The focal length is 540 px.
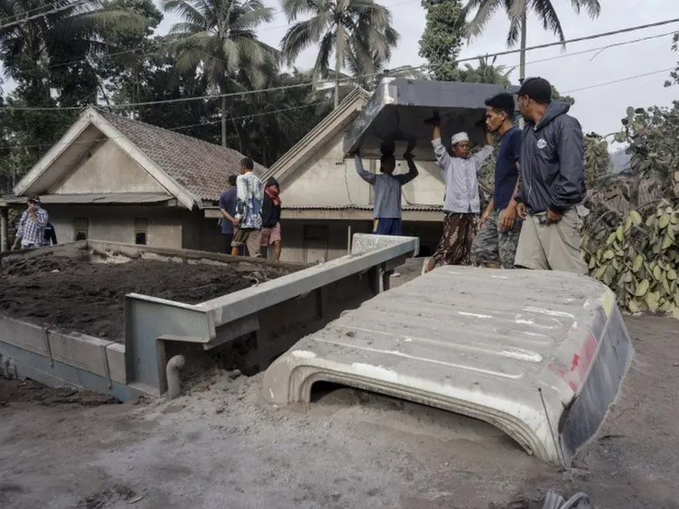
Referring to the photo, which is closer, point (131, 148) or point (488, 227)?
point (488, 227)

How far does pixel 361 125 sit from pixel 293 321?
2.51m

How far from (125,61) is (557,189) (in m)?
28.7

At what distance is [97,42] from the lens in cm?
2491

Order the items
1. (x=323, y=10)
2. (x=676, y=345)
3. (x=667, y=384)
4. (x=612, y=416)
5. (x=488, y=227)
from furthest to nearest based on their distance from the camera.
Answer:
(x=323, y=10) > (x=488, y=227) > (x=676, y=345) > (x=667, y=384) > (x=612, y=416)

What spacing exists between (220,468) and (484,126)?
14.8 ft

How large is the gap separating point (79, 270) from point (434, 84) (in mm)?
4233

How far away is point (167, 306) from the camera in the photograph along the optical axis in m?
2.44

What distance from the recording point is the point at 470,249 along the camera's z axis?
210 inches

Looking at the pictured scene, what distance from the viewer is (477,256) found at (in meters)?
4.72

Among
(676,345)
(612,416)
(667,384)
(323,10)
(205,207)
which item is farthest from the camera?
(323,10)

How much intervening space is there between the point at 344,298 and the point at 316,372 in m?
1.96

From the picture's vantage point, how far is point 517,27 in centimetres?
2356

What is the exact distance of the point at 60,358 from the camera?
3.28 m

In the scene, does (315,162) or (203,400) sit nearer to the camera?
(203,400)

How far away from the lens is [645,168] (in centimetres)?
551

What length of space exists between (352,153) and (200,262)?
214 cm

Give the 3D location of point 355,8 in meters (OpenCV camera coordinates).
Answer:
(0.81, -12.31, 27.12)

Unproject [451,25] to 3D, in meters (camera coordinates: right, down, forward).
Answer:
(4.99, -10.23, 24.23)

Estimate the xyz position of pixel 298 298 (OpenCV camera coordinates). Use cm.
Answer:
(-25, 27, 330)

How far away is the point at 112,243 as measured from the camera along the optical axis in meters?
6.85

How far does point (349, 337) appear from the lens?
7.83ft

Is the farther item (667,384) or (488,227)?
(488,227)
